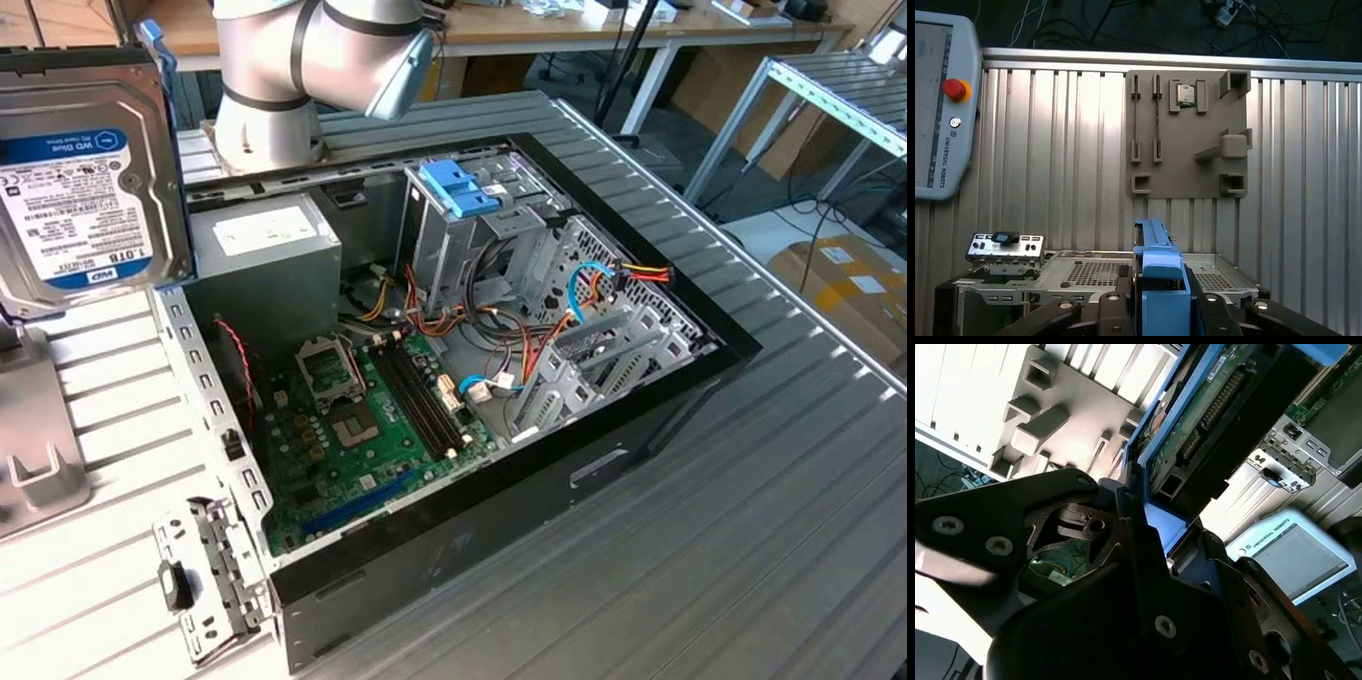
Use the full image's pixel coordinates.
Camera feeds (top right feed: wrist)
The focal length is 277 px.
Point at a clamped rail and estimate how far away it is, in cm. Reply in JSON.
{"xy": [1158, 277], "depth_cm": 11.4}
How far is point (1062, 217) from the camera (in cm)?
46.6
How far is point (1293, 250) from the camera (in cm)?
47.6
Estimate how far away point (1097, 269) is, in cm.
36.7
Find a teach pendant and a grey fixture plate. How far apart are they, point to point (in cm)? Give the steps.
Teach pendant: pixel (935, 105), depth ≈ 43.4 cm
Grey fixture plate: pixel (1187, 132), depth ≈ 46.9 cm
Offset in the image plane ≈ 40.7 cm
Depth offset = 46.9 − 43.4 = 3.5 cm
Straight-line distance = √(offset in the image plane² + depth offset²) = √(40.7² + 3.5²) = 40.9 cm
